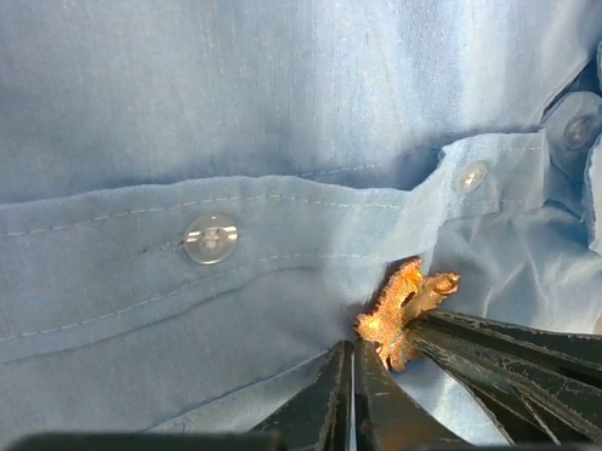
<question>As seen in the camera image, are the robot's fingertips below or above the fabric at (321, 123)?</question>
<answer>Below.</answer>
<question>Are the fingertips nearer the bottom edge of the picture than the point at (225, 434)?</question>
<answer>No.</answer>
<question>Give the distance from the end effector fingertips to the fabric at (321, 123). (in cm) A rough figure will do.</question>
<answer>7 cm.</answer>
